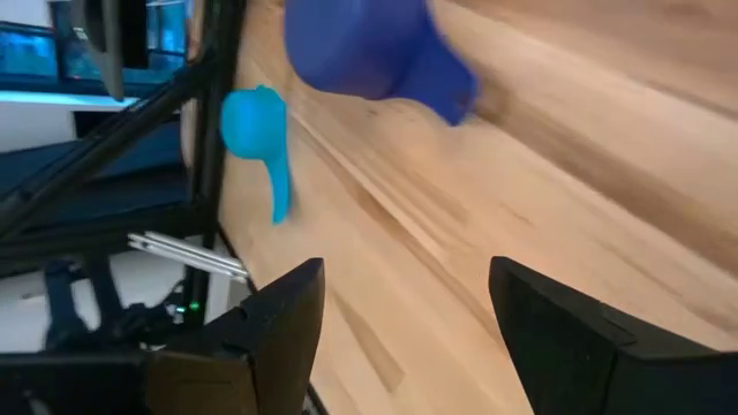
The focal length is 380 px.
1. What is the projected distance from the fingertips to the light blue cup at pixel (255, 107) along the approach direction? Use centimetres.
25.2 cm
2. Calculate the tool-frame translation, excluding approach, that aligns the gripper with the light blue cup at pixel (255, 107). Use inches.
4.7 in left, 0.9 in up
